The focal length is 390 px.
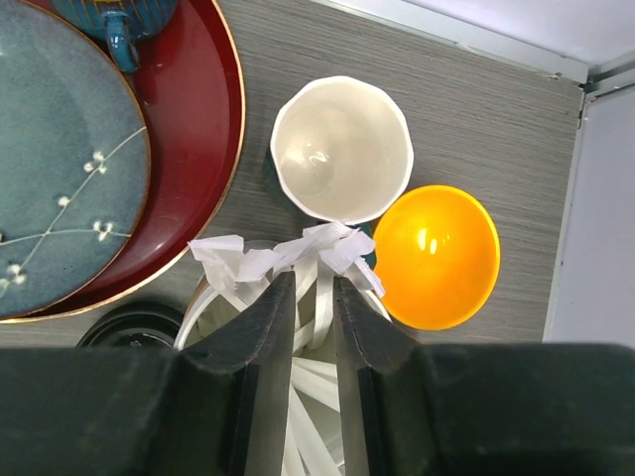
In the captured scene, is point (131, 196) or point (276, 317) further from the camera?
point (131, 196)

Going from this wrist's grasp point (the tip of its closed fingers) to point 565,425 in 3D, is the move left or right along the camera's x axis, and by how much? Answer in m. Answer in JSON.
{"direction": "right", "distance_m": 0.022}

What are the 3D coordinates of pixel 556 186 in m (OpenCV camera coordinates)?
(0.241, -0.052, 0.392)

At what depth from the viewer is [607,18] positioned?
34.6 centimetres

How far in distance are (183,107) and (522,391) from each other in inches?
12.38

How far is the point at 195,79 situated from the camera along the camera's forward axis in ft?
0.983

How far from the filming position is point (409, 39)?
34.5 cm

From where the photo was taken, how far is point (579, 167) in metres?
0.449

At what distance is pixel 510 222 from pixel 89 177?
367 mm

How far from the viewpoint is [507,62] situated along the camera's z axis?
1.246ft

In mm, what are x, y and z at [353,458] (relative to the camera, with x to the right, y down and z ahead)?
(7, 47, 82)

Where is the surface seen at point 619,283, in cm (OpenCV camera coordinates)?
(29.9, 4.5, 38.2)

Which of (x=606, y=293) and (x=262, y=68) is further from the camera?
(x=606, y=293)

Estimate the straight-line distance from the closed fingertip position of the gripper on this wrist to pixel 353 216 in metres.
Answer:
0.093

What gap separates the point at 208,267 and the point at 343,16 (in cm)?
28.9

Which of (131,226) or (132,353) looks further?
(131,226)

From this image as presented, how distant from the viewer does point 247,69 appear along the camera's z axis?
0.313 metres

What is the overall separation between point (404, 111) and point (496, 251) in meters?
0.145

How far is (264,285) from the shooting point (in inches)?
5.58

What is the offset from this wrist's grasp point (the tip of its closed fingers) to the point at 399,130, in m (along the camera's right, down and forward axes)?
(0.050, -0.081, 0.080)

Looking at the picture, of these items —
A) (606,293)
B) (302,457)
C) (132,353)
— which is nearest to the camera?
(132,353)

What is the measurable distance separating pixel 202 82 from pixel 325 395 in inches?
9.61

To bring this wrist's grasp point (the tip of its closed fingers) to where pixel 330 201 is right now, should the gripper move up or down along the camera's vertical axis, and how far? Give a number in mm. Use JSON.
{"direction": "up", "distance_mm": 45}

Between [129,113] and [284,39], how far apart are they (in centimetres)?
13.9

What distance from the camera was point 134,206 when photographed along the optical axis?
0.885 feet

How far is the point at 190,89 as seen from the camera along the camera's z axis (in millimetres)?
299

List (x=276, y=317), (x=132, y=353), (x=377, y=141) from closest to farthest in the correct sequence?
1. (x=132, y=353)
2. (x=276, y=317)
3. (x=377, y=141)
